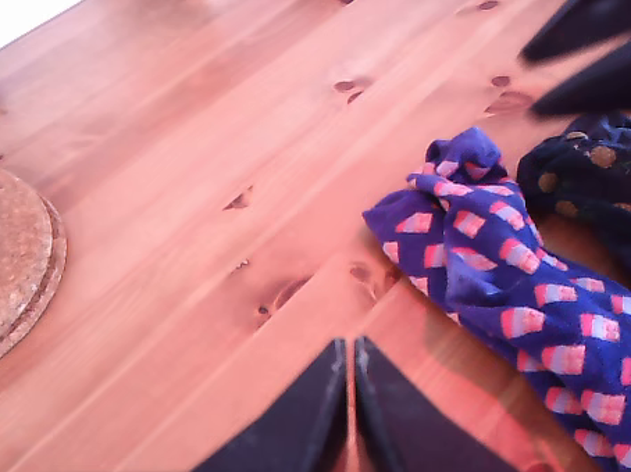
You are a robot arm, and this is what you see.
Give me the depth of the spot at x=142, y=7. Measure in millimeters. 639 mm.
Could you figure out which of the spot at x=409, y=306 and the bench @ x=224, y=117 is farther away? The bench @ x=224, y=117.
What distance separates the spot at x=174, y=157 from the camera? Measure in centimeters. 50.5 cm.
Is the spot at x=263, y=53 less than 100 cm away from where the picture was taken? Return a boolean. True
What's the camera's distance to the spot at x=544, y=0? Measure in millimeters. 570 mm.
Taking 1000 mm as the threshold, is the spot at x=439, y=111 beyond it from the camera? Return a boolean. False
